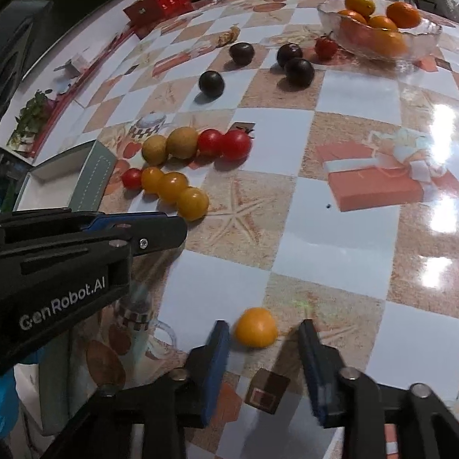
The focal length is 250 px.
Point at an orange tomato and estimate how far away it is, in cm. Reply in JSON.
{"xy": [255, 327], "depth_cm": 11.6}
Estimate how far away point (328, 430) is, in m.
0.113
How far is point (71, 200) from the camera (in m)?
0.158
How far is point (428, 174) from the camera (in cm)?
12.7
